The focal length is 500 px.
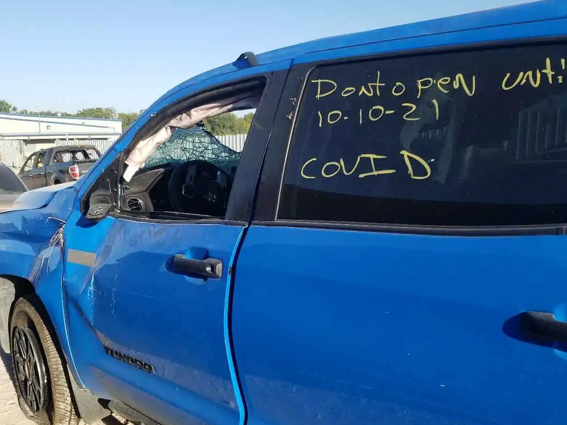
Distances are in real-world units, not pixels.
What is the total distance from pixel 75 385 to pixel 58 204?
1.02 metres

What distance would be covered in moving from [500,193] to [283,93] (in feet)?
2.77

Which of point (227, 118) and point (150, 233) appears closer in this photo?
point (150, 233)

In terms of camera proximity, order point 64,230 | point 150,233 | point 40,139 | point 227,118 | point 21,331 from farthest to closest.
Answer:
point 40,139 > point 227,118 > point 21,331 > point 64,230 > point 150,233

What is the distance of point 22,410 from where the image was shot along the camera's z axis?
3.16m

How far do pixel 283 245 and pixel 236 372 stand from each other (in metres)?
0.48

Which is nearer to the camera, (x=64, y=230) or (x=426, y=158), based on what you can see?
(x=426, y=158)

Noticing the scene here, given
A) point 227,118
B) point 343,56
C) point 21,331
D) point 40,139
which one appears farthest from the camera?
point 40,139

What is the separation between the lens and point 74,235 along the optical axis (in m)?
2.44

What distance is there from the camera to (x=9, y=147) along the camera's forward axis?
32297 millimetres

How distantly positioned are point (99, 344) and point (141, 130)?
1051mm

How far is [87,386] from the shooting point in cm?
253

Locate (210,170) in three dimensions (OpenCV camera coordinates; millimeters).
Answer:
(-463, -265, 3128)

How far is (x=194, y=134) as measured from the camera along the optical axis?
3.15 metres

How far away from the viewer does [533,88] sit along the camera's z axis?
1.35 m

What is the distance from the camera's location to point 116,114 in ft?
211

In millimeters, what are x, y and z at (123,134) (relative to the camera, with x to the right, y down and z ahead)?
(-814, -398, 2482)

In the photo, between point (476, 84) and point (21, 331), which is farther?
point (21, 331)

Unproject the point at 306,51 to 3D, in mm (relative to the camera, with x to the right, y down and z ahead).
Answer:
(80, -589, 1858)

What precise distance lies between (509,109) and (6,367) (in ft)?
13.3

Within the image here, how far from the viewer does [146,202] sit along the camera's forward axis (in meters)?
2.87

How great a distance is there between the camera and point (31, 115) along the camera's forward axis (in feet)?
145

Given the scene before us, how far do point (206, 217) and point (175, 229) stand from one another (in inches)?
5.3
